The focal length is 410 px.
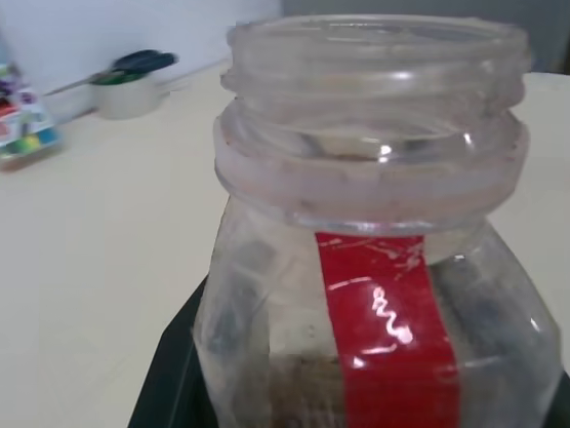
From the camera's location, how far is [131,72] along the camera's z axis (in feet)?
1.91

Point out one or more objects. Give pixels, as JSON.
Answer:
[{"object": "bottle", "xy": [374, 268]}]

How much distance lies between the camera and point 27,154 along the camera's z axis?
17.61 inches

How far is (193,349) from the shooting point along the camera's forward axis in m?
0.07

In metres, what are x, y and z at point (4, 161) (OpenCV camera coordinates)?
(-0.295, -0.055, 0.434)

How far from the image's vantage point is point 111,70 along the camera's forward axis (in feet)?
1.91

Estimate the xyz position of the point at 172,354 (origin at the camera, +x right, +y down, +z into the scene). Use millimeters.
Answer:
(-19, 24, 70)

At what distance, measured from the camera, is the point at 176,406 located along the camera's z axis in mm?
59

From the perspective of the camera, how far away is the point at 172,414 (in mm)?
57

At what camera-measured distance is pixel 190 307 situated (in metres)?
0.09

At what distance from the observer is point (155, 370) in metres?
0.07
